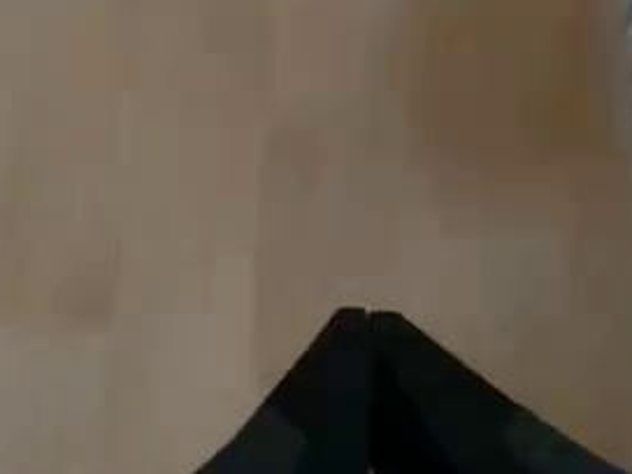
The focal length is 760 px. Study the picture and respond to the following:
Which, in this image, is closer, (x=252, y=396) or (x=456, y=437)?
(x=456, y=437)

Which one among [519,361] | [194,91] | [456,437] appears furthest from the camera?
[194,91]

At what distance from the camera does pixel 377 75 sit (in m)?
0.23

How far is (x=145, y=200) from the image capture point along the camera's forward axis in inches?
9.32

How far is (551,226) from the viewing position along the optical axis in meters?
0.21

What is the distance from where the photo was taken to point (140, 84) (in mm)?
248

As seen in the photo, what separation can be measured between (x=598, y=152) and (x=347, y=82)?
0.08 m

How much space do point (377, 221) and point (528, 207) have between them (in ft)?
0.14

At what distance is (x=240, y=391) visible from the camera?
0.22 metres

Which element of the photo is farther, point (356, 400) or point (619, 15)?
point (619, 15)

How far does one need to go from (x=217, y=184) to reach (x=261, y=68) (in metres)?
0.04

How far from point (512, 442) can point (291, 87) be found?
183 millimetres

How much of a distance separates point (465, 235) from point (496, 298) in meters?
0.02

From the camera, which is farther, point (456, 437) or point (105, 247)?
point (105, 247)

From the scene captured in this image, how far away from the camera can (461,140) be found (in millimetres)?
222

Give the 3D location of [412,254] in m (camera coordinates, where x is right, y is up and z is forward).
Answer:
(0.027, -0.005, 0.216)

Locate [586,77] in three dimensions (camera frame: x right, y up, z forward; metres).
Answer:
(0.078, 0.046, 0.219)

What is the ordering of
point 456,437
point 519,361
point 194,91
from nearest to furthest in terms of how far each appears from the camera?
point 456,437 → point 519,361 → point 194,91

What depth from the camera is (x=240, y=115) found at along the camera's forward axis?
0.780 ft

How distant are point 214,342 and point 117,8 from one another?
12.2 cm

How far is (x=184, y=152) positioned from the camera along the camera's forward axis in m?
0.24

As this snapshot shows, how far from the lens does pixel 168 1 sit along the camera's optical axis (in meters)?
0.25

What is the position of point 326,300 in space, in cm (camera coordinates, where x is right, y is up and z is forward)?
(0.3, -1.8, 21.8)
